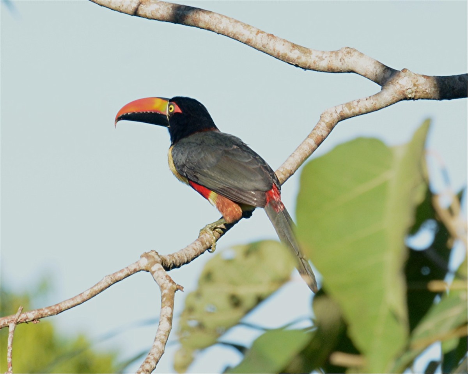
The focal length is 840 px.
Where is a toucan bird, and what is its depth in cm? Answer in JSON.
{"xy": [219, 166], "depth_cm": 123.9}
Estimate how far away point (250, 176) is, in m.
1.197
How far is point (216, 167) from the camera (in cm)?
124.2
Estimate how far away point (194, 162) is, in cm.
127.8
